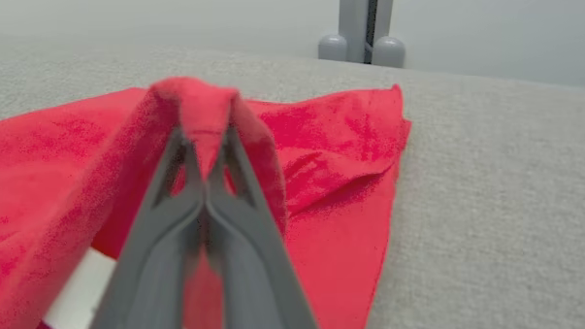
- depth at the spot at pixel column 291, row 80 (centimeters): 33.6
- the spot at pixel column 282, row 72 depth (from camera) (centimeters): 34.8
- the spot at pixel column 240, row 1 distance to camera (centimeters): 62.2
- nearest to cam (the spot at pixel column 308, row 221|the spot at pixel column 294, row 26): spot at pixel column 308, row 221
